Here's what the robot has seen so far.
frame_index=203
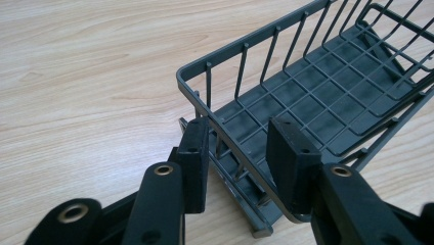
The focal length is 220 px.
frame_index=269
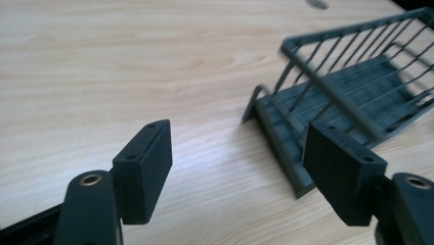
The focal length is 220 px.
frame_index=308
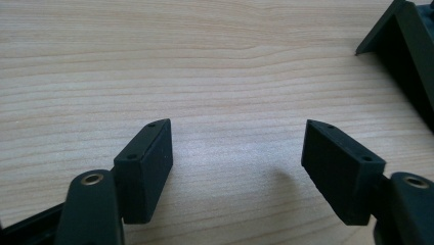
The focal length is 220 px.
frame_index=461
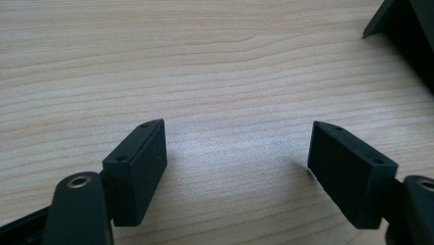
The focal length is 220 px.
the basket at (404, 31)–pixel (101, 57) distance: 8.3 inches.
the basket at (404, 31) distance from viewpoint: 6.3 inches.
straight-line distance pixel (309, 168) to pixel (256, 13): 4.7 inches.
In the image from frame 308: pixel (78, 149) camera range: 4.3 inches.
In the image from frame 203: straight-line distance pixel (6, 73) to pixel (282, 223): 12.4 inches.
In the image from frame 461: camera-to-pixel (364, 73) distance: 5.5 inches.
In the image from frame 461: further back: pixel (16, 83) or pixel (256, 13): Pixel (256, 13).
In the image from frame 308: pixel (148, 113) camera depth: 4.8 inches.
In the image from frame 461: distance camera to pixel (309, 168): 4.3 inches.
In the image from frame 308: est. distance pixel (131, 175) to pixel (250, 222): 2.4 inches.
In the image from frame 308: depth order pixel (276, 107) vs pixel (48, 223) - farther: Pixel (276, 107).
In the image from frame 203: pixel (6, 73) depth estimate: 9.3 inches.
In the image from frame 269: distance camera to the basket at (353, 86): 10.2 inches.
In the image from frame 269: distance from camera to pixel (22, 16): 10.5 inches.
